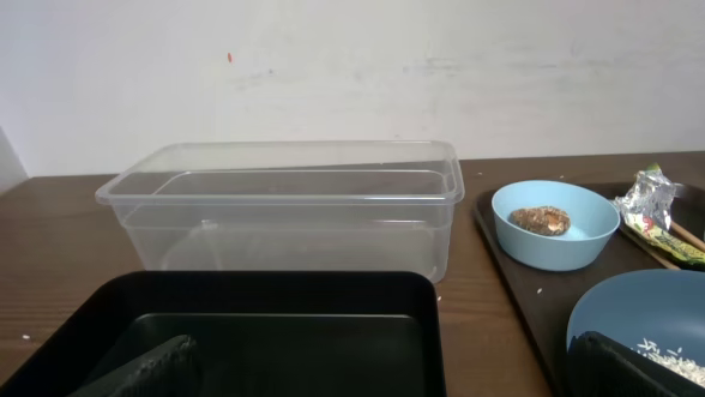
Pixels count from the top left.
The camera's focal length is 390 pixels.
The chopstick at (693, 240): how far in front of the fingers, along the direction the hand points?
approx. 11.0 inches
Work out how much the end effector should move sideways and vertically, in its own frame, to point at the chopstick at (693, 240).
12.6 inches to the right, 5.0 inches down
